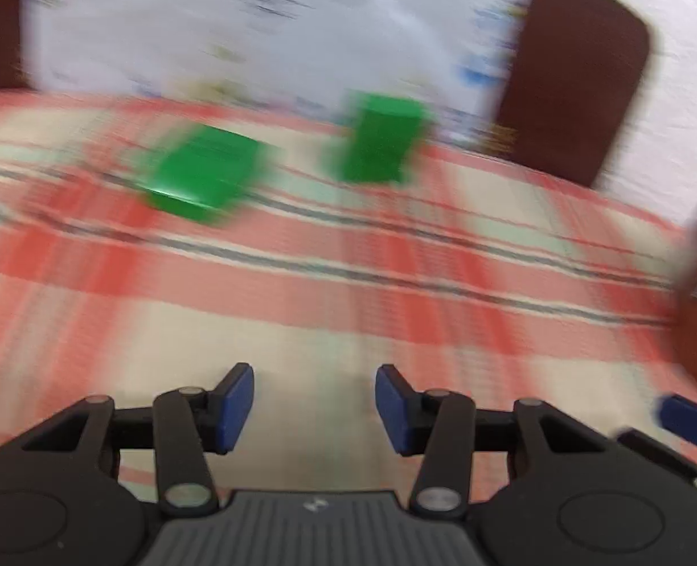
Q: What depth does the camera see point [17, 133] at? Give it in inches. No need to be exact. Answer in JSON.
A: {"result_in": 9}
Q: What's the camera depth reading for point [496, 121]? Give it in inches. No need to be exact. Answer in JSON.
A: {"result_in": 16}
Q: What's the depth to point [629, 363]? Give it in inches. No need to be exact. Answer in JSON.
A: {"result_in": 9}
